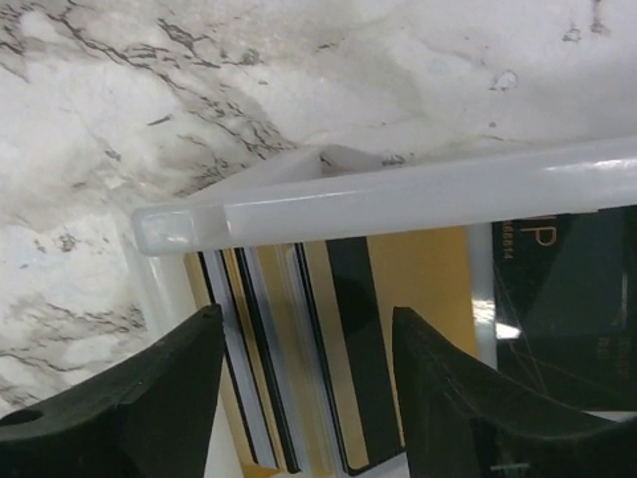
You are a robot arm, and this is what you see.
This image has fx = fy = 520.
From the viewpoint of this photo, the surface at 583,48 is 15 centimeters away.
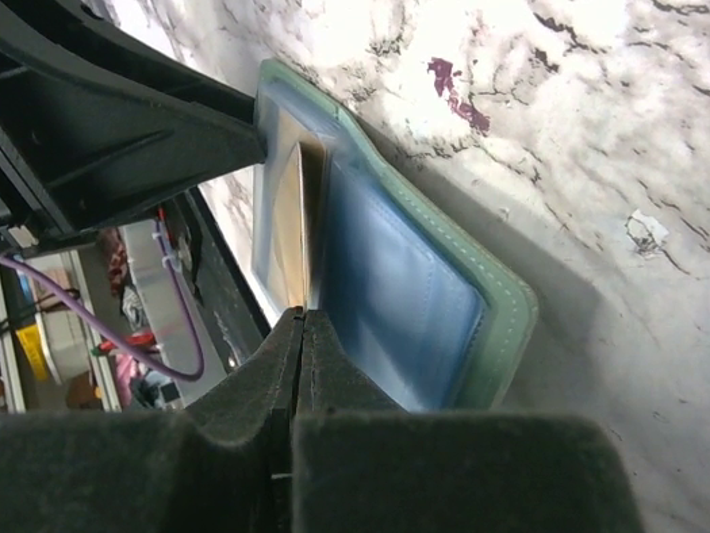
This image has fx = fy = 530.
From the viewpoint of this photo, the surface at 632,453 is 12 centimeters away.
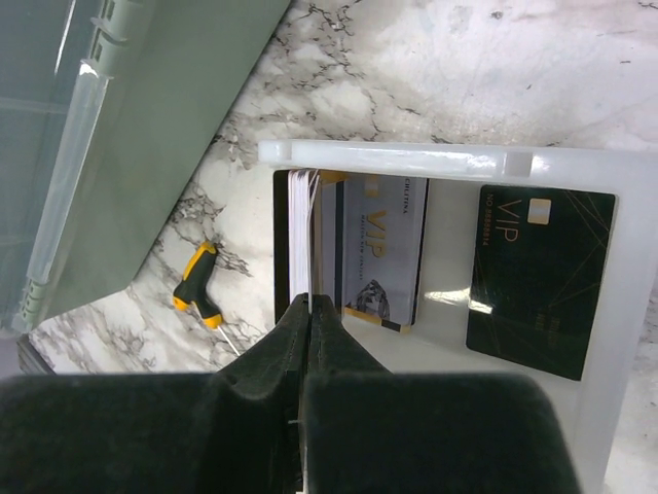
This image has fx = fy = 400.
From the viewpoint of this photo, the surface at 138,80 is 20 centimeters away.
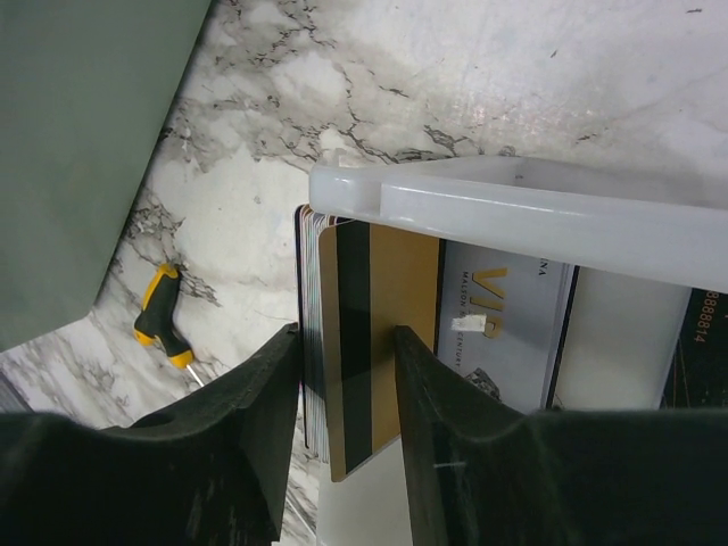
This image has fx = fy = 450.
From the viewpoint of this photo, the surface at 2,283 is 26 centimeters away.
